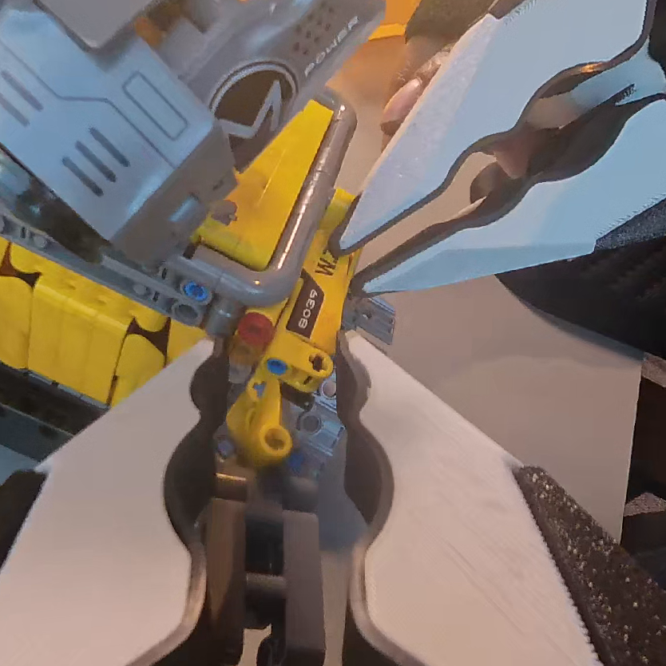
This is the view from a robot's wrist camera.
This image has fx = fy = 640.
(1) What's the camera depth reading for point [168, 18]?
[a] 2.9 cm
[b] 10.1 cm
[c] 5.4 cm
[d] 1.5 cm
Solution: [b] 10.1 cm
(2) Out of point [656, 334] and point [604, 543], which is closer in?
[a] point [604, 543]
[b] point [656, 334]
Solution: [a] point [604, 543]
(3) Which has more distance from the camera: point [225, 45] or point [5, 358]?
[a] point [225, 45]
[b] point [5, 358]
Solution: [b] point [5, 358]
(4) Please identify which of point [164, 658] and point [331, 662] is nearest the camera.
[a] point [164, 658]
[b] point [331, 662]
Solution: [a] point [164, 658]
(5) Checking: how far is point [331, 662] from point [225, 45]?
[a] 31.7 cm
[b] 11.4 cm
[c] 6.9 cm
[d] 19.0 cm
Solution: [d] 19.0 cm
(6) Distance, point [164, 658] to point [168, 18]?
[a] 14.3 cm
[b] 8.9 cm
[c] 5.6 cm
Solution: [b] 8.9 cm
